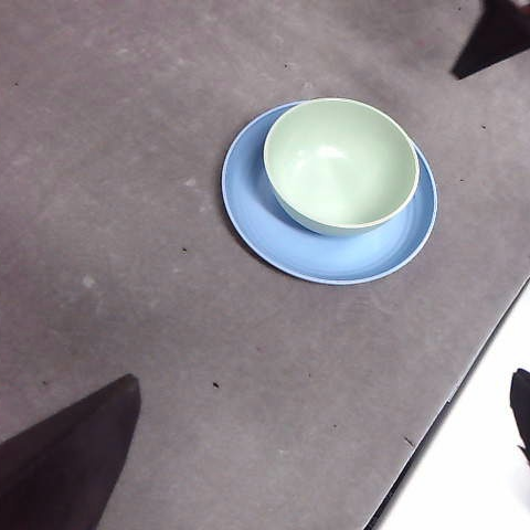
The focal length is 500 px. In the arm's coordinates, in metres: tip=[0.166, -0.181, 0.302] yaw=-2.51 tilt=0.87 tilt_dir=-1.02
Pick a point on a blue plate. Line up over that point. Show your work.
Blue plate: at (310, 256)
Spot straight below the gripper: (290, 494)
Gap right in the picture ≈ 0.011 m
Gap up in the picture ≈ 0.193 m
Picture right, in the arm's axes = (cos(yaw), sin(yaw)) = (cos(-2.51), sin(-2.51)) = (-0.807, -0.590)
Picture up, in the arm's axes = (-sin(yaw), cos(yaw)) = (0.590, -0.807)
Move = gap right × picture right + gap up × picture up = 0.011 × (-0.807, -0.590) + 0.193 × (0.590, -0.807) = (0.105, -0.162) m
New position = tip + move = (0.166, -0.181) + (0.105, -0.162) = (0.271, -0.343) m
Distance to move = √(0.105² + (-0.162)²) = 0.193 m
Already lined up (within 0.02 m)? 0.193 ≥ 0.02, so no
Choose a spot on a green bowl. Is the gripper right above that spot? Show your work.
Green bowl: at (342, 166)
Spot straight below the gripper: (290, 494)
Gap right in the picture ≈ 0.040 m
Gap up in the picture ≈ 0.294 m
Picture right, in the arm's axes = (cos(yaw), sin(yaw)) = (cos(-2.51), sin(-2.51)) = (-0.807, -0.590)
Picture up, in the arm's axes = (-sin(yaw), cos(yaw)) = (0.590, -0.807)
Move = gap right × picture right + gap up × picture up = 0.040 × (-0.807, -0.590) + 0.294 × (0.590, -0.807) = (0.141, -0.261) m
New position = tip + move = (0.166, -0.181) + (0.141, -0.261) = (0.307, -0.442) m
Distance to move = √(0.141² + (-0.261)²) = 0.297 m
Lined up (within 0.02 m)? 0.297 ≥ 0.02, so no
